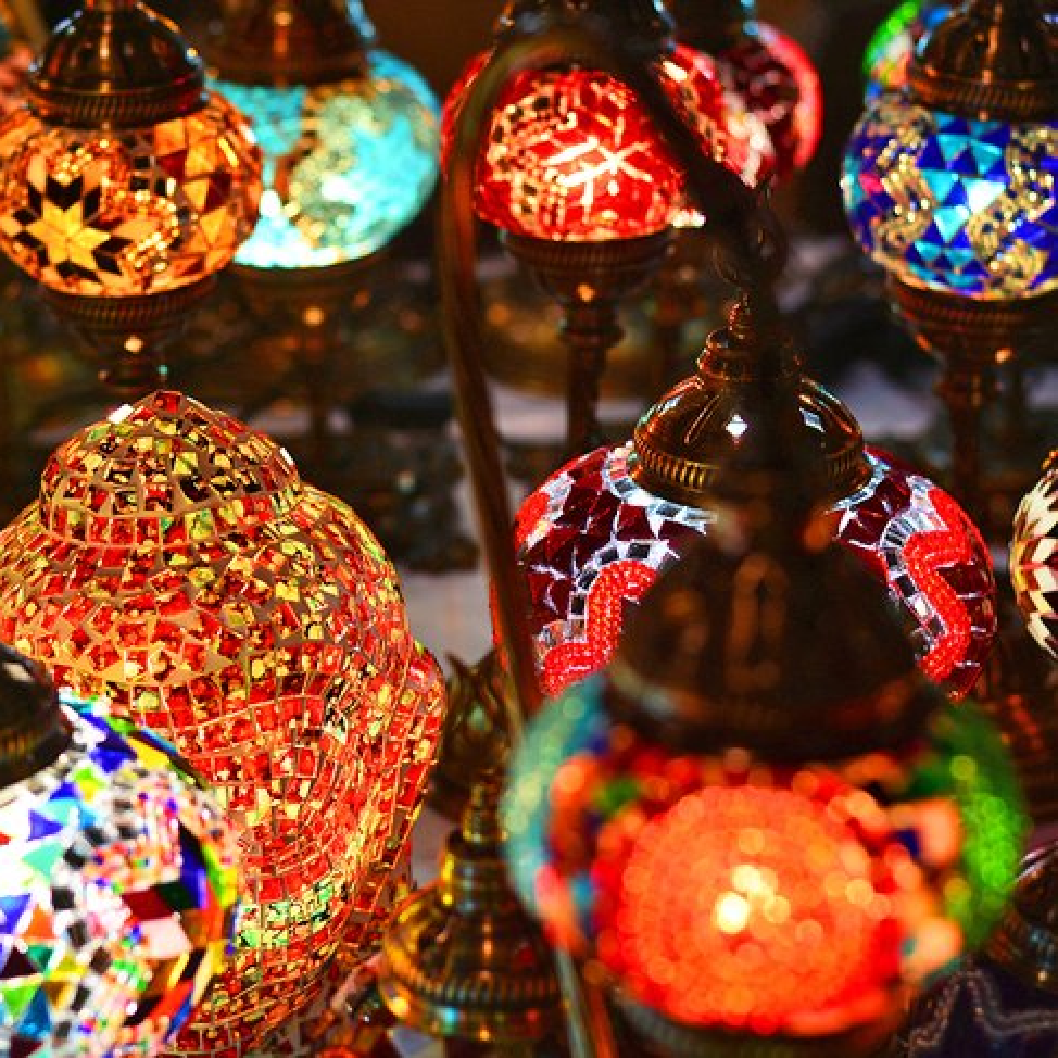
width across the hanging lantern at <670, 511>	0.16 m.
